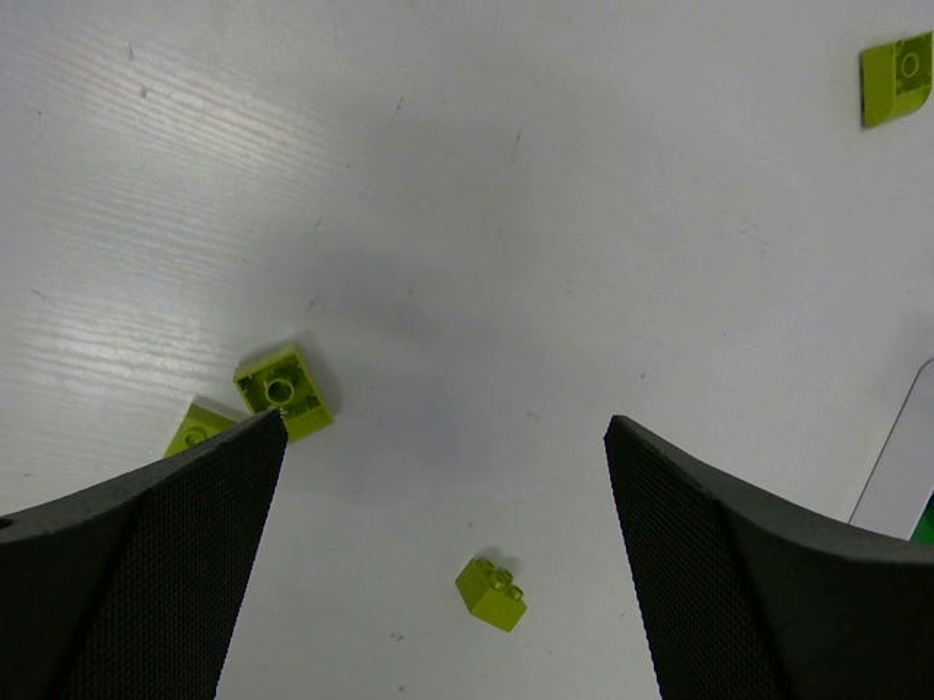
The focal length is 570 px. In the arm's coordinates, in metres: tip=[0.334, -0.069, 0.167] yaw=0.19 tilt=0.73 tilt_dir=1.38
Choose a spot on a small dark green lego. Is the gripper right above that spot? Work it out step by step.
Small dark green lego: at (278, 379)
Spot straight below the gripper: (359, 326)
Offset right in the picture ≈ -0.042 m
Offset up in the picture ≈ -0.021 m
Picture right, in the arm's axes = (cos(yaw), sin(yaw)) = (cos(0.19), sin(0.19)) = (0.982, 0.189)
Picture up, in the arm's axes = (-sin(yaw), cos(yaw)) = (-0.189, 0.982)
Move = offset right · picture right + offset up · picture up = -0.042 · (0.982, 0.189) + (-0.021) · (-0.189, 0.982) = (-0.037, -0.029) m
Target = tip + move = (0.334, -0.069) + (-0.037, -0.029) = (0.297, -0.098) m
Length of the move = √((-0.037)² + (-0.029)²) = 0.047 m
Lined up (within 0.02 m)? 0.047 ≥ 0.02, so no
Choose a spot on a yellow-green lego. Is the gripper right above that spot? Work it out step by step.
Yellow-green lego: at (493, 598)
Spot straight below the gripper: (359, 326)
Offset right in the picture ≈ 0.069 m
Offset up in the picture ≈ -0.158 m
Picture right, in the arm's axes = (cos(yaw), sin(yaw)) = (cos(0.19), sin(0.19)) = (0.982, 0.189)
Picture up, in the arm's axes = (-sin(yaw), cos(yaw)) = (-0.189, 0.982)
Move = offset right · picture right + offset up · picture up = 0.069 · (0.982, 0.189) + (-0.158) · (-0.189, 0.982) = (0.098, -0.142) m
Target = tip + move = (0.334, -0.069) + (0.098, -0.142) = (0.432, -0.211) m
Length of the move = √(0.098² + (-0.142)²) = 0.173 m
Lined up (within 0.02 m)? 0.173 ≥ 0.02, so no
